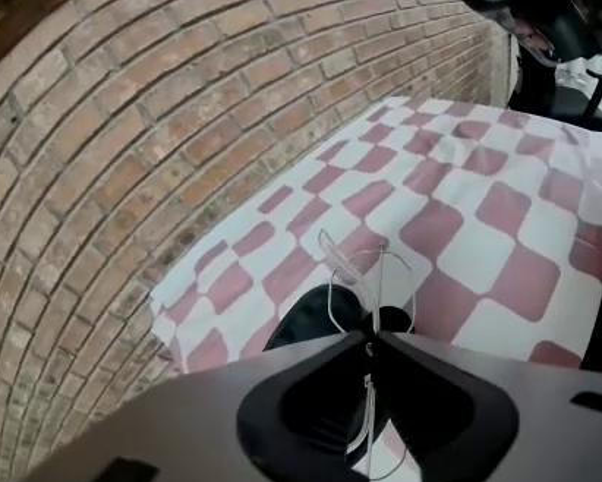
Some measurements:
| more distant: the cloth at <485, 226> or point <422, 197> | point <422, 197> |
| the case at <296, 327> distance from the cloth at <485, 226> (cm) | 26.1 |
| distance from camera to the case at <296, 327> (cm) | 23.8 |
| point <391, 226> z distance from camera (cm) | 29.1 |
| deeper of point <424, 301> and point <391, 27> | point <391, 27> |
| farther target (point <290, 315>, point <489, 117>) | point <489, 117> |
